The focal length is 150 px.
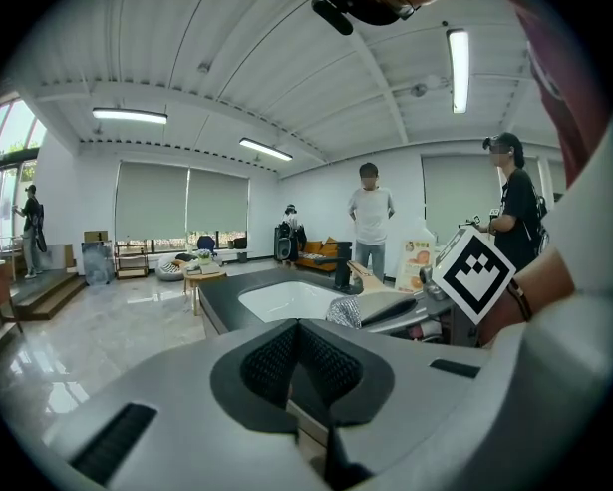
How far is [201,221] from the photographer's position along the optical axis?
11.061 feet

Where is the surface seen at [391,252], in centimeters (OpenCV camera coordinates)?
(171.4, 15.1, 283.2)

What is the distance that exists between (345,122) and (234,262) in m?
4.113

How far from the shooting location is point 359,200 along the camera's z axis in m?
1.475

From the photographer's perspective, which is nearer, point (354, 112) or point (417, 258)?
point (417, 258)

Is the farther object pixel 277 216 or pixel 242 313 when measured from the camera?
pixel 277 216

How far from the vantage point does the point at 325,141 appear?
2.779 m

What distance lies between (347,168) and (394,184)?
1.140m

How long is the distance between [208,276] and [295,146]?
9.049 ft

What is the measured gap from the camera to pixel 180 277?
2.300 m

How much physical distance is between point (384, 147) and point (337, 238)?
221.7cm

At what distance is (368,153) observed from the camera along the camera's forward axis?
2.892 m

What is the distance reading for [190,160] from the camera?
279.5 centimetres

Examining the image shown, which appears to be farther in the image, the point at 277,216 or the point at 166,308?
the point at 277,216

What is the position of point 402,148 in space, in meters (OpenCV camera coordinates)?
(1.940, -1.949, 2.444)

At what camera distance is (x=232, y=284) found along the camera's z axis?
0.525 meters

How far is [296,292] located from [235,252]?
3779mm

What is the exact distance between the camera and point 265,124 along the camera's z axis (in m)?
2.083

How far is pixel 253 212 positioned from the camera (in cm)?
429.9

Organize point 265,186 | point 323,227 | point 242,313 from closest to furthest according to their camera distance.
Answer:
point 242,313
point 323,227
point 265,186

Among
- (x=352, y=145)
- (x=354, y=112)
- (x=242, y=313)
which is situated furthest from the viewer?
(x=352, y=145)

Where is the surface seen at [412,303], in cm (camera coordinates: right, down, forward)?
(14.3, 7.8, 17.3)

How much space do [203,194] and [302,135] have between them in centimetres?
279.6
